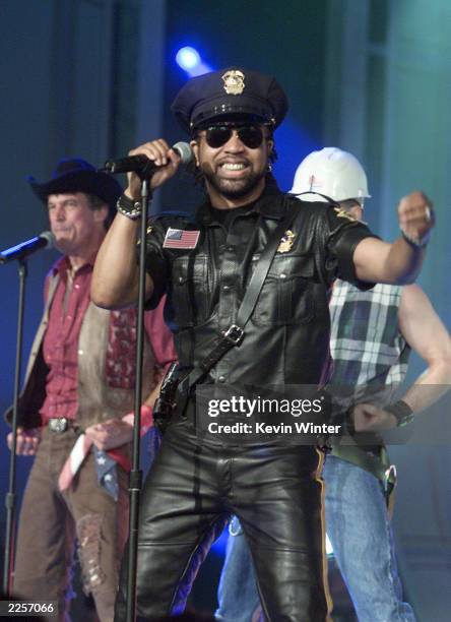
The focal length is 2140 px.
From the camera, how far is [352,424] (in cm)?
719

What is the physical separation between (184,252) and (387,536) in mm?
1770

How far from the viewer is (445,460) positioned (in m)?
14.3

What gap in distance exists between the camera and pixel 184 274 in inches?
268

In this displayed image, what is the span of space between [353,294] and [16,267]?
4862mm

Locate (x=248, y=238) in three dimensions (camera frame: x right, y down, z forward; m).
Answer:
(0.07, -0.23, 6.80)

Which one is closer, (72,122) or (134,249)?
(134,249)

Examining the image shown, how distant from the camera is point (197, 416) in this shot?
651cm

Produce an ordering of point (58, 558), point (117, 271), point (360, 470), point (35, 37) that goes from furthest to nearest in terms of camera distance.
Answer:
1. point (35, 37)
2. point (58, 558)
3. point (360, 470)
4. point (117, 271)

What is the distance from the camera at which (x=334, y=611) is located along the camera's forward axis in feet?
36.4

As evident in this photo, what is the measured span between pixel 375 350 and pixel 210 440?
2373 millimetres

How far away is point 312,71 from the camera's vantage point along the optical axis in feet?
50.2

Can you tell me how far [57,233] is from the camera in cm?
1045

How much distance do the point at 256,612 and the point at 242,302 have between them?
2.31 m

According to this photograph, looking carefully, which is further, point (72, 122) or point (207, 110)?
point (72, 122)

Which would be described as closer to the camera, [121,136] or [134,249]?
[134,249]

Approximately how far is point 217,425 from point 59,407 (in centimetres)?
361

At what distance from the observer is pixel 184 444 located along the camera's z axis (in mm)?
6508

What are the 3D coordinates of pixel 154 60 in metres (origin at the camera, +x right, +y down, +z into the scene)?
(-0.45, -1.61, 13.73)

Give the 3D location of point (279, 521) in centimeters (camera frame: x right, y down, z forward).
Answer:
(16, 61, 616)

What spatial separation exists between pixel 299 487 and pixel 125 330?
381cm

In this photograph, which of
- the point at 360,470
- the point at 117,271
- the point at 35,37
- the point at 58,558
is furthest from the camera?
the point at 35,37

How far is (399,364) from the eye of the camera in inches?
351
